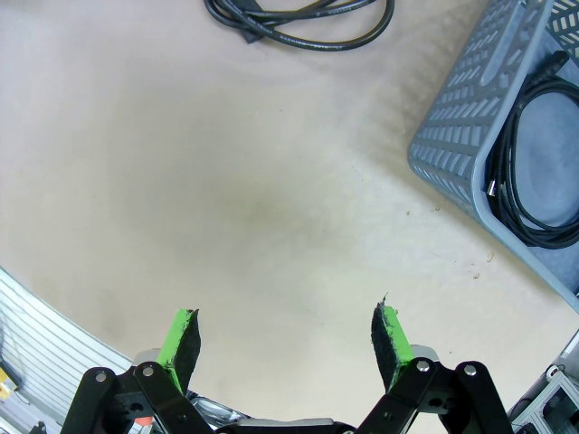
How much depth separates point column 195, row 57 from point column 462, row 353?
7.1 centimeters
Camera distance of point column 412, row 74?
22.4 centimeters
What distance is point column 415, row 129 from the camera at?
23.6 centimeters
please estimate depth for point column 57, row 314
29.8 centimeters
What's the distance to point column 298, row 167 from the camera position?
24.7 centimeters
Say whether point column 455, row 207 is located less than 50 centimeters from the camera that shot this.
yes
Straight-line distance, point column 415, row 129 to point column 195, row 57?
18.0 centimeters
